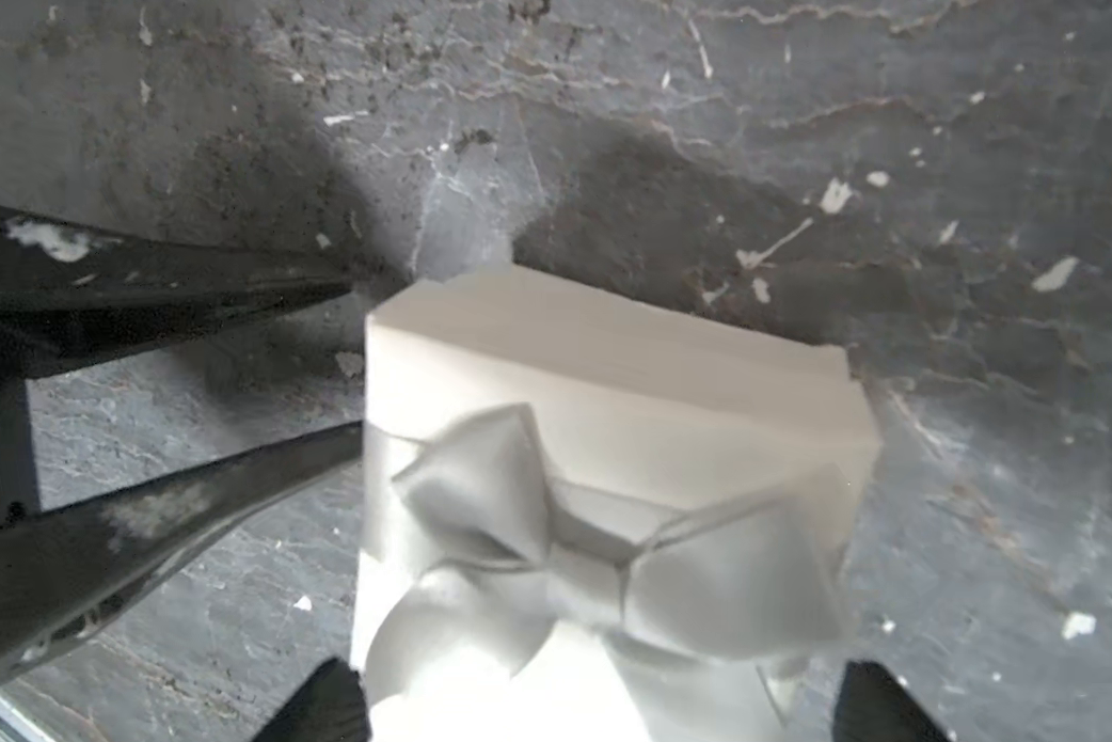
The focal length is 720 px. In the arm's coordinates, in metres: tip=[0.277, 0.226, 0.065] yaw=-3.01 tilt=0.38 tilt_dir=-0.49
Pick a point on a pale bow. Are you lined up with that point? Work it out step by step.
Pale bow: pixel (587, 539)
Where the gripper would land: (659, 668)
Gap right in the image ≈ -0.011 m
Gap up in the image ≈ 0.015 m
Image right, in the arm's axes = (cos(yaw), sin(yaw)) = (cos(-3.01), sin(-3.01)) = (-0.991, -0.131)
Image up, in the arm's axes = (-sin(yaw), cos(yaw)) = (0.131, -0.991)
Move = gap right × image right + gap up × image up = -0.011 × (-0.991, -0.131) + 0.015 × (0.131, -0.991) = (0.013, -0.013) m
Goal = tip + move = (0.277, 0.226) + (0.013, -0.013) = (0.290, 0.213) m
Length of the move = √(0.013² + (-0.013)²) = 0.018 m
Lined up (within 0.02 m)? 0.018 < 0.02, so yes
